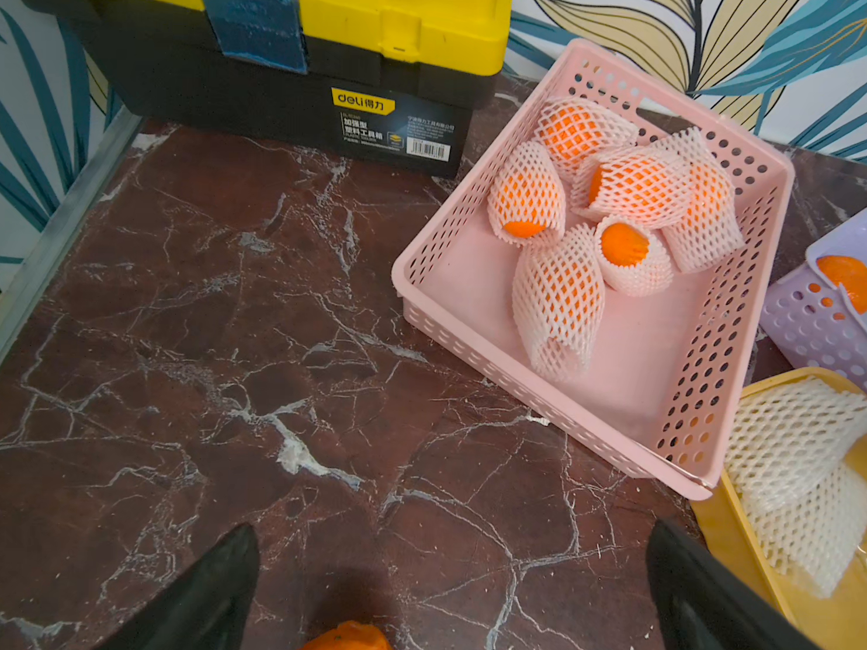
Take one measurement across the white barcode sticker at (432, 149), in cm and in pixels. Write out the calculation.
Actual size ≈ 4.1 cm
Edge pixels: (406, 145), (449, 153)
Size in pixels = sqrt((449 - 406)^2 + (153 - 145)^2) = 44 px
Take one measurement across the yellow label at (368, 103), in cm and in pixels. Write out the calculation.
Actual size ≈ 5.3 cm
Edge pixels: (333, 96), (394, 109)
Size in pixels = sqrt((394 - 333)^2 + (109 - 96)^2) = 62 px
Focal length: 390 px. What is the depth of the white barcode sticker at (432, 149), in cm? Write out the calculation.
Depth = focal length * actual size / size in pixels = 390 * 4.1 / 44 = 36.3 cm
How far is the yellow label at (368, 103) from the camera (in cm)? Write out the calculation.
Depth = focal length * actual size / size in pixels = 390 * 5.3 / 62 = 33.3 cm
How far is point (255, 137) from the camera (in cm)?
39.8
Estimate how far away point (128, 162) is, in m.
0.37
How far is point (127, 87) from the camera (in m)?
0.35
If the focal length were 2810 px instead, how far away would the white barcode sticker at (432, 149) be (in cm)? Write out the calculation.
Depth = focal length * actual size / size in pixels = 2810 * 4.1 / 44 = 261.8 cm
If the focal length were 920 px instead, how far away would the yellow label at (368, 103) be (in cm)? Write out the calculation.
Depth = focal length * actual size / size in pixels = 920 * 5.3 / 62 = 78.6 cm
